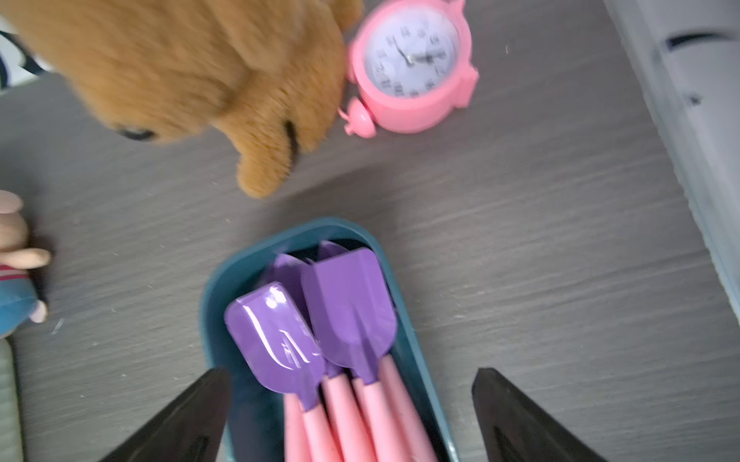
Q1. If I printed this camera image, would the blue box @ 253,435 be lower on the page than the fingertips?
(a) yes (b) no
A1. (a) yes

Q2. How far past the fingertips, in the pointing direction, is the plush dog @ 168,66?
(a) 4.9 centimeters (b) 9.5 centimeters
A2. (b) 9.5 centimeters

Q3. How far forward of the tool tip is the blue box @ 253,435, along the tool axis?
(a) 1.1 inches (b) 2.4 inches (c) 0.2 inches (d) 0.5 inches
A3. (b) 2.4 inches

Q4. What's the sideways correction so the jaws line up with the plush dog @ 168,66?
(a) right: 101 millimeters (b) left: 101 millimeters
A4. (b) left: 101 millimeters

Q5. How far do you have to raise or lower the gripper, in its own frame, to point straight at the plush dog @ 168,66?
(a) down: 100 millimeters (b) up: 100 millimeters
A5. (b) up: 100 millimeters

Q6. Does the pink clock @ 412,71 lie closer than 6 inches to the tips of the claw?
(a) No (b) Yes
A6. (a) No

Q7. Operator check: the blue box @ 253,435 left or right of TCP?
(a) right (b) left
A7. (b) left

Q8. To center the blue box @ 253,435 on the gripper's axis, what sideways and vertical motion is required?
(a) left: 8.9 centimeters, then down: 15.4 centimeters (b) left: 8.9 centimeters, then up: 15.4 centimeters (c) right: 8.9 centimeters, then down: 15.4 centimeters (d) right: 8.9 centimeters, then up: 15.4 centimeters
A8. (a) left: 8.9 centimeters, then down: 15.4 centimeters

